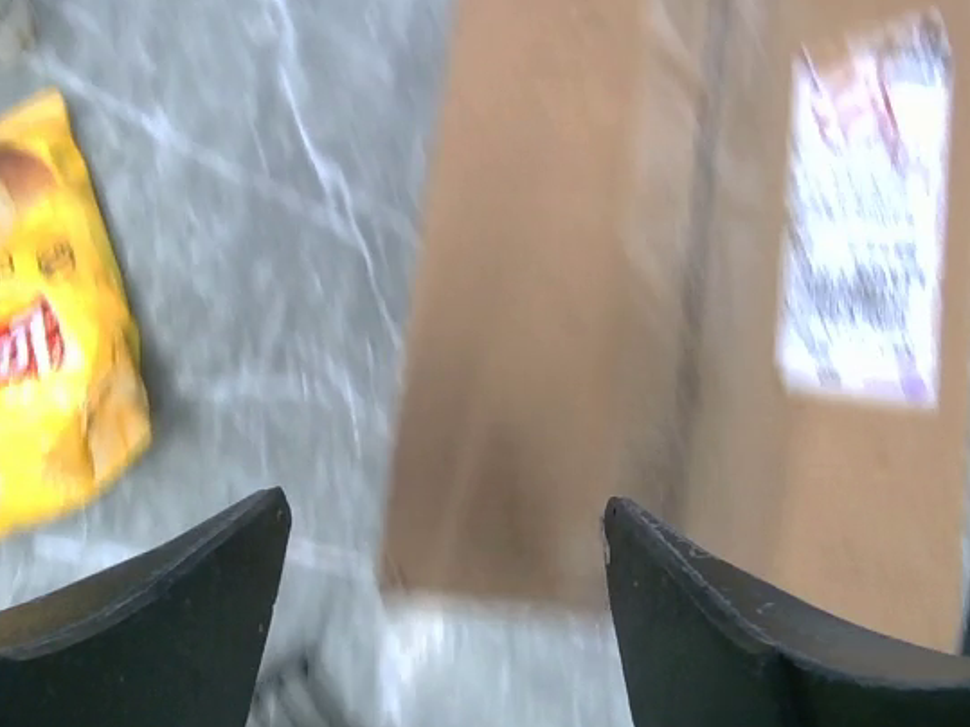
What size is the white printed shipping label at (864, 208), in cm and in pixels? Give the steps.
Actual size ≈ 12.5 cm
Edge pixels: (857, 399), (872, 37)
Apparent size = sqrt((872 - 857)^2 + (399 - 37)^2) = 362 px
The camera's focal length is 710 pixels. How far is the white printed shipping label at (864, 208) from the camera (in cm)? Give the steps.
Distance from the camera = focal length * actual size / apparent size = 710 * 12.5 / 362 = 24.5 cm
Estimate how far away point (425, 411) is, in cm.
23.3
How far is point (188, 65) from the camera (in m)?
0.461
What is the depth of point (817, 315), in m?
0.230
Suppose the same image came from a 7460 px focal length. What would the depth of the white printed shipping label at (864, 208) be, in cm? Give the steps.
Distance from the camera = focal length * actual size / apparent size = 7460 * 12.5 / 362 = 257.6 cm
